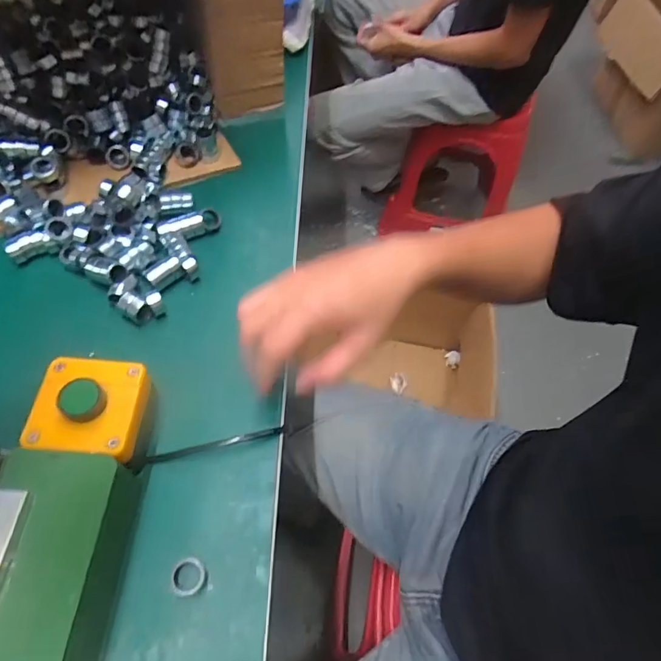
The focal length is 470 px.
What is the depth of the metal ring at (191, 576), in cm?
31.5
